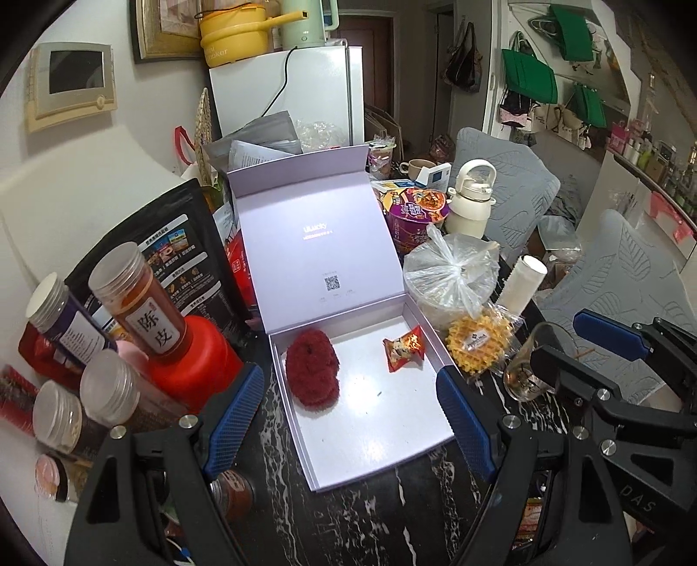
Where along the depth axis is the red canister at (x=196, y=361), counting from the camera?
Roughly 9.3 in from the viewpoint.
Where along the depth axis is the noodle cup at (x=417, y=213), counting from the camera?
Roughly 19.0 in from the viewpoint.
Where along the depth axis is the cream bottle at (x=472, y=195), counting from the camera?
Roughly 19.0 in from the viewpoint.
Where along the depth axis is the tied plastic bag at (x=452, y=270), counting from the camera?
Roughly 14.7 in from the viewpoint.
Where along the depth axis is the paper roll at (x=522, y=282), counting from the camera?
Roughly 14.3 in from the viewpoint.
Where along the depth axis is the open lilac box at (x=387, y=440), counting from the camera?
Roughly 12.3 in from the viewpoint.
